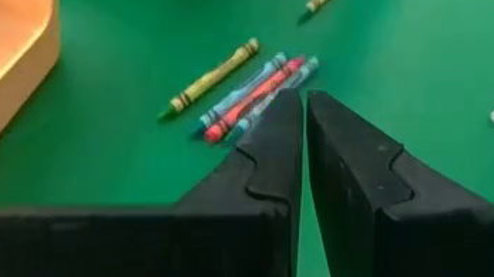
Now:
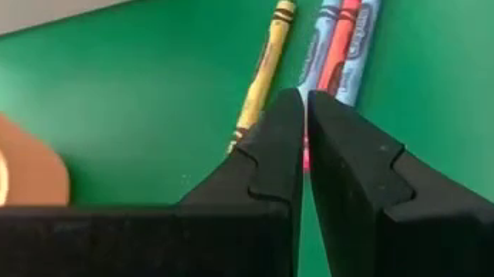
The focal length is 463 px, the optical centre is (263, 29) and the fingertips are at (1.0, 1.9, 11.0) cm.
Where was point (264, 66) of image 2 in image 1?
[221, 68]
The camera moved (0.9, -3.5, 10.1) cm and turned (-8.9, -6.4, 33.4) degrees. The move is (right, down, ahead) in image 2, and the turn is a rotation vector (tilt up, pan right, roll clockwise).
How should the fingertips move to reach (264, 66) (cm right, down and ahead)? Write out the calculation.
Match in image 1: (221, 68)
Lens distortion: small
With the camera's turn undone = (221, 68) rotated by (8.9, 6.4, -33.4) degrees = (278, 2)
Shift in y = 2 − 66 = -64 px
Pixels from centre = 2 − 29 = -27 px
Depth = (focal length × move down − pixels from centre × move ahead) / shift = (463 × (-3.5) − (-27) × 10.1) / (-64) = (-1620.5 − (-272.7)) / (-64) = -1347.8 / (-64) = 21.1 cm
Right of the camera = (x − centre x) × depth / focal length = (264 − 263) × 21.1 / 463 = 0.0 cm
Down from the camera = (y − centre y) × depth / focal length = (66 − 29) × 21.1 / 463 = 1.7 cm
Offset = (right, down, depth) − fingertips = (0.0, 1.7, 21.1) − (1.0, 1.9, 11.0) = (-1.0, -0.2, 10.1) cm
Is that point where the fingertips would close? no
